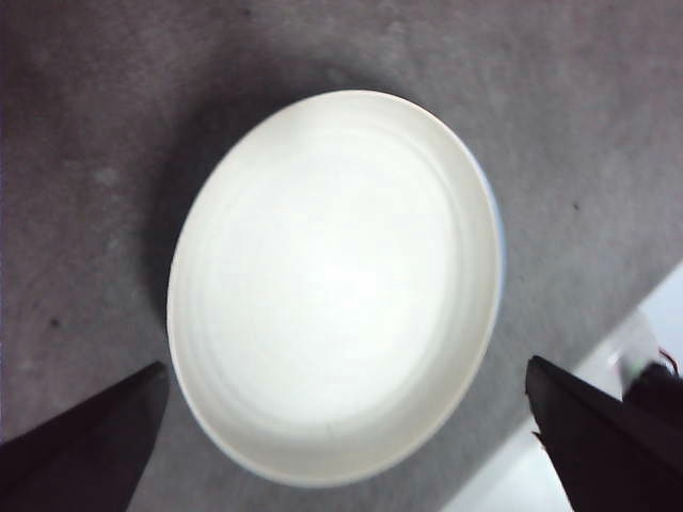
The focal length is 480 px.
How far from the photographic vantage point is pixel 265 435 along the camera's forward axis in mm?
262

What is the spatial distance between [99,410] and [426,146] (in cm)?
22.6

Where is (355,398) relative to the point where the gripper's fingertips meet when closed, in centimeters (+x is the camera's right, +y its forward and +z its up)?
(0.3, 16.6, -5.5)

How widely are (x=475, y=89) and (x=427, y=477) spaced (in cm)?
26.6

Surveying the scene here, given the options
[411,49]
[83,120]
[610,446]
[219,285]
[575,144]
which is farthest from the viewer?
[575,144]

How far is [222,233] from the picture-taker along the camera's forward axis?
0.233m

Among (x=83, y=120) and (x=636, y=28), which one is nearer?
(x=83, y=120)

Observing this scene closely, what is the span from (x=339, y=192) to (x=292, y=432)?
0.447 ft

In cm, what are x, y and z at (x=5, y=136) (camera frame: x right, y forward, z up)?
(-14.1, 19.9, 4.9)

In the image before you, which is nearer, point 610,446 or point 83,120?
point 610,446

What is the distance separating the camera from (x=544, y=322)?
1.235 ft

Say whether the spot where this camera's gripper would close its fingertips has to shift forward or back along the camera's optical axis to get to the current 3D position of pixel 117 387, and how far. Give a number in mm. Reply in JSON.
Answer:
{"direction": "back", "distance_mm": 17}

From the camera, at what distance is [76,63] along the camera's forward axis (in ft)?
0.681

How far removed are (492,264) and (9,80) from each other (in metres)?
0.265

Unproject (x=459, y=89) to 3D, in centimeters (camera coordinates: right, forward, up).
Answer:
(6.9, 30.8, 10.6)

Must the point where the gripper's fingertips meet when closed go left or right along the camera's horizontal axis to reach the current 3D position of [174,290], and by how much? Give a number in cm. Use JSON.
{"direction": "left", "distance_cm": 7.9}

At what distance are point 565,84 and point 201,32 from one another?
25.7 cm

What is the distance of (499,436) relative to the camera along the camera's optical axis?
37.0cm

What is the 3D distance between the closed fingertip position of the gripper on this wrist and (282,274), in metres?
0.140

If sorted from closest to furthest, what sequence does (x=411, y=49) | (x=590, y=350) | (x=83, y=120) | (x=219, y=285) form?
(x=83, y=120) → (x=219, y=285) → (x=411, y=49) → (x=590, y=350)

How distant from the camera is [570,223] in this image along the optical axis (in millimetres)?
375

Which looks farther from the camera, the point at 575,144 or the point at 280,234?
the point at 575,144

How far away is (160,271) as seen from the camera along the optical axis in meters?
0.235

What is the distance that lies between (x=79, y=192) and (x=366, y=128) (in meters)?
0.141

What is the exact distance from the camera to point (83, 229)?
0.217 m

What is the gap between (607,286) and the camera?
0.407 m

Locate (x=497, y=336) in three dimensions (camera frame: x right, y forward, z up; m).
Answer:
(0.108, 0.355, -0.059)
